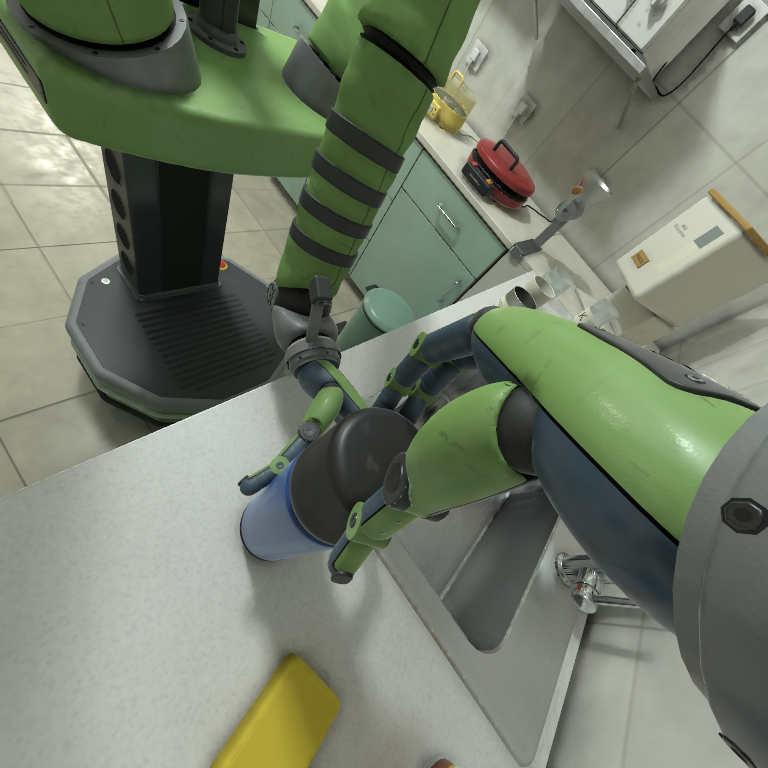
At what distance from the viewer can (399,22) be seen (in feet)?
0.774

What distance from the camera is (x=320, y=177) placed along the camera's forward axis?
307 millimetres

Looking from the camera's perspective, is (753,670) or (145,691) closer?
(753,670)

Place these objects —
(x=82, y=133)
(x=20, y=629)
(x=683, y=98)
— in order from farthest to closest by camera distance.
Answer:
(x=683, y=98)
(x=82, y=133)
(x=20, y=629)

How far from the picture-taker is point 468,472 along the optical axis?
8.5 cm

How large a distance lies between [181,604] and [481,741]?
377mm

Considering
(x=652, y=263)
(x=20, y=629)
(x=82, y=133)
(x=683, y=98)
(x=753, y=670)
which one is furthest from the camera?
(x=683, y=98)

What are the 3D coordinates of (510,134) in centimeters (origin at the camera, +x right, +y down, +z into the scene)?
(61.1, -120.6, 155.6)

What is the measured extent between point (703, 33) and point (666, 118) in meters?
0.225

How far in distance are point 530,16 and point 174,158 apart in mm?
1782

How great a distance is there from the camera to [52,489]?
29.7cm

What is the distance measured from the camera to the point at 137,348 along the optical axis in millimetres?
912

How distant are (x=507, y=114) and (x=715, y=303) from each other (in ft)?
4.038

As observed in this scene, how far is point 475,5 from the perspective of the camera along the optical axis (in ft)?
0.841

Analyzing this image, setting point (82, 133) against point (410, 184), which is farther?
point (410, 184)

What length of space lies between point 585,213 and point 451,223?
71.1 centimetres

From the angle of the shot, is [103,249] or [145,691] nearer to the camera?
[145,691]

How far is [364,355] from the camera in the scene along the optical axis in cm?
56.5

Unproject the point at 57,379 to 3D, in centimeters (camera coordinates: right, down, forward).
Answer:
(-101.5, -1.4, 100.1)

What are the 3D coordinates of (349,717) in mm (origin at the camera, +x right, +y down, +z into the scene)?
(-35, 339, 327)

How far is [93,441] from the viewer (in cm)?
97.5

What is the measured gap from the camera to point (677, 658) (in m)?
0.420

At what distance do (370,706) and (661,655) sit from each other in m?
0.401
